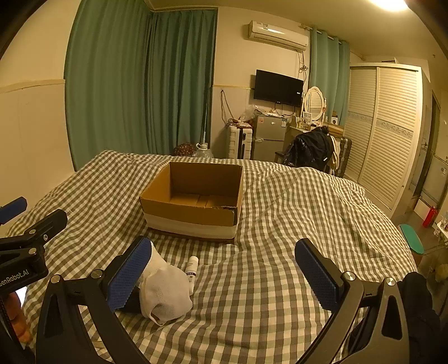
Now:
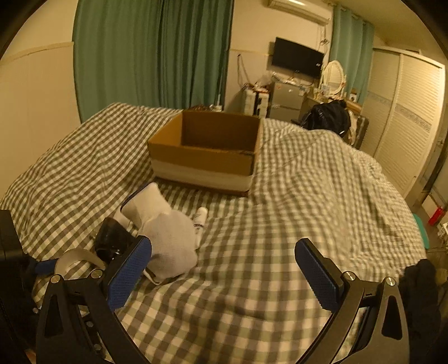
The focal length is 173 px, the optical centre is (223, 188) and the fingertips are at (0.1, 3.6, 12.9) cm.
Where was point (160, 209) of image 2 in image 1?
[157, 265]
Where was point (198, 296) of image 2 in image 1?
[195, 333]
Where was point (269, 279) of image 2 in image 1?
[252, 317]
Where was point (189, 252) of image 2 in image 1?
[185, 299]
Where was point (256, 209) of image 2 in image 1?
[241, 256]
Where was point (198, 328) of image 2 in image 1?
[198, 357]
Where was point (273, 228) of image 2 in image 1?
[256, 274]
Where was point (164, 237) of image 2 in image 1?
[163, 289]
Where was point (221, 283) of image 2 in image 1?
[213, 322]
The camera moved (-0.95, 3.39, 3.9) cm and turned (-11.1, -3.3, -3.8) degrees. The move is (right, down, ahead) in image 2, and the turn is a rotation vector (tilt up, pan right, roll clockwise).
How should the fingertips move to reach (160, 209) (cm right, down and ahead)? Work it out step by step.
Match in image 1: (157, 265)
Lens distortion: too large to triangulate
Estimated depth ≈ 19.2 cm
Right of the camera ≈ -7.4 cm
Down from the camera ≈ 2.5 cm
Offset = (right, down, depth) - fingertips = (-7.4, 2.5, 19.2) - (0.1, 3.6, 12.9) = (-7.5, -1.1, 6.3) cm
Between the fingers? no
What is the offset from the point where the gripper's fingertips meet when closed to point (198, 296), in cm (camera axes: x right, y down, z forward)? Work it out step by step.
Match in image 1: (195, 333)
Lens distortion: too large to triangulate
Estimated depth ≈ 14.3 cm
Right of the camera ≈ -2.4 cm
Down from the camera ≈ 10.5 cm
Offset = (right, down, depth) - fingertips = (-2.4, 10.5, 14.3) - (0.1, 3.6, 12.9) = (-2.5, 6.9, 1.4) cm
Between the fingers? no
